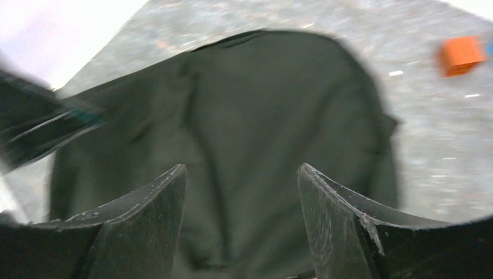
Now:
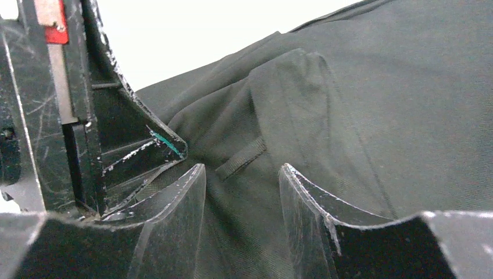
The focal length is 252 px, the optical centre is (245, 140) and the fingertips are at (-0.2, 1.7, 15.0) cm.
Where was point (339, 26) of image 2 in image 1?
[216, 53]
